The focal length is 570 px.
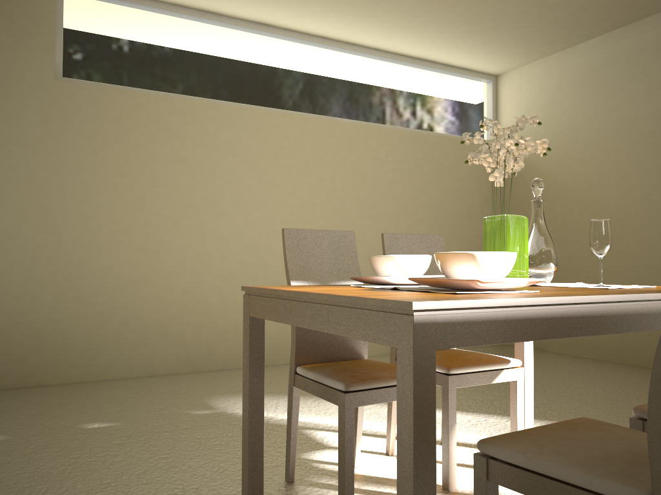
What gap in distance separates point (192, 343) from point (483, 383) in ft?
9.41

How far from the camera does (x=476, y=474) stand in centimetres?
129

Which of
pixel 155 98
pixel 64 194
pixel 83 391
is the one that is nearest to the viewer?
pixel 83 391

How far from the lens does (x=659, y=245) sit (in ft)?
15.6

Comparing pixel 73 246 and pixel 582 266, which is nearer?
pixel 73 246

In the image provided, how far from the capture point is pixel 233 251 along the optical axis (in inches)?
188

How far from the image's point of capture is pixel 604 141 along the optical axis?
5227 millimetres

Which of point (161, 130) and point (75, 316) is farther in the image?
point (161, 130)

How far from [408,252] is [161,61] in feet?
9.88

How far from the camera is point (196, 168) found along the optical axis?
4633mm

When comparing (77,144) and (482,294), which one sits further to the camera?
(77,144)

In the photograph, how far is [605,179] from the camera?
17.1 ft

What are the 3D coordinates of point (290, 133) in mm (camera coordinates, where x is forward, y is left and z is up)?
(5048, 356, 1010)

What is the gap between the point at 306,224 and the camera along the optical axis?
201 inches

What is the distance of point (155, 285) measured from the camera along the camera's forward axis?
4.45 m

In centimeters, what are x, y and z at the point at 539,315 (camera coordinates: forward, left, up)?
(136, -50, -16)

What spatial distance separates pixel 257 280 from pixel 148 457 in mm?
2401

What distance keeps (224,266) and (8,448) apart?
2.28 metres

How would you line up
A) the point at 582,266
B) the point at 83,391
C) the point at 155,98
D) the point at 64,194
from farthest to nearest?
the point at 582,266
the point at 155,98
the point at 64,194
the point at 83,391

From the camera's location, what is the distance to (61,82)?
13.7 feet

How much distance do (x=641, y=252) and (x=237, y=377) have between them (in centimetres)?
355

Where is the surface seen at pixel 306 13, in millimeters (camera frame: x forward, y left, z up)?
(4829, 199, 1979)

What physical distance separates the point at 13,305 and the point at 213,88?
2297 mm
